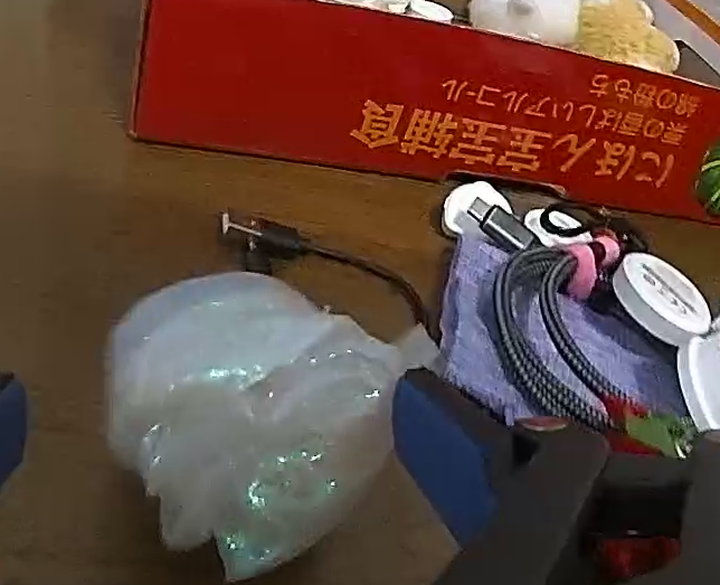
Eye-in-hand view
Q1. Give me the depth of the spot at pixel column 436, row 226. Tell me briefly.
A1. I'd estimate 32.2 cm.

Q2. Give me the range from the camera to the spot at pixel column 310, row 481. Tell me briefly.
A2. Roughly 14.8 cm from the viewpoint.

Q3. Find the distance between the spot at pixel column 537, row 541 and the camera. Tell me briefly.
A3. About 8.0 cm from the camera.

